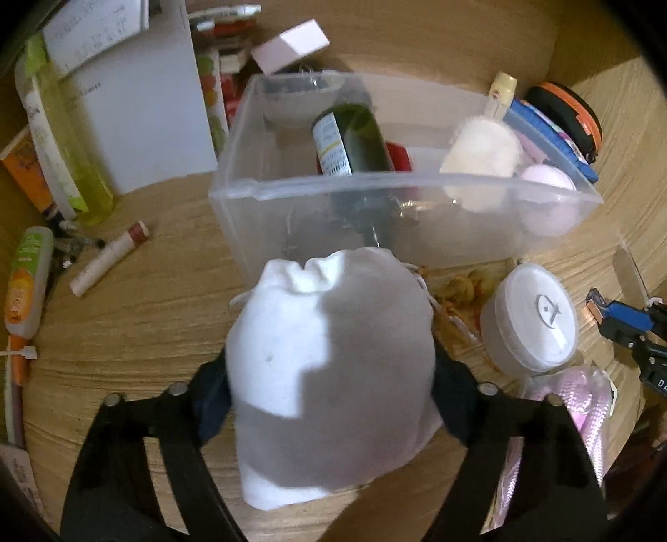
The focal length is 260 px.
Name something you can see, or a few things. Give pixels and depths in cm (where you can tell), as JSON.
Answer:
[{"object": "pink roll", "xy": [546, 179]}, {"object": "dark green bottle", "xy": [354, 141], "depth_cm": 12.4}, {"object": "white drawstring pouch", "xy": [329, 367], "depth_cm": 7.8}, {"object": "clear plastic bin", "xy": [267, 196]}]

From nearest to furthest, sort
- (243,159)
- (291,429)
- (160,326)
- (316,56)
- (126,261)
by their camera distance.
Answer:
(291,429)
(243,159)
(160,326)
(126,261)
(316,56)

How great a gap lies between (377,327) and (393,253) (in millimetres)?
52

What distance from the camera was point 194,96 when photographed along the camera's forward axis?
140mm

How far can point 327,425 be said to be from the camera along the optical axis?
0.239ft

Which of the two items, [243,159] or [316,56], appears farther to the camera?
[316,56]

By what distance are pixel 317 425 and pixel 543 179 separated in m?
0.21

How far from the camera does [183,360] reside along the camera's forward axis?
0.368 ft

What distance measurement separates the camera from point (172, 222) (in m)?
0.17

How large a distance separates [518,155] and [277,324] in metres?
0.20

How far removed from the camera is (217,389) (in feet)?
0.24

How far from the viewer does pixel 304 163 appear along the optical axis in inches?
8.12

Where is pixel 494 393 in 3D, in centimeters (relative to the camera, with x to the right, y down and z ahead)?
(5.3, 4.1, 6.6)

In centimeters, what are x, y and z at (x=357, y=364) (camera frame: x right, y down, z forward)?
(0.8, 3.1, 8.0)

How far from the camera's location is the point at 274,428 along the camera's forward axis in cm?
7.2

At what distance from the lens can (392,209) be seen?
9.3 centimetres

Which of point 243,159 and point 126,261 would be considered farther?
point 126,261

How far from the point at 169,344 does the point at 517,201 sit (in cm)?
19.8
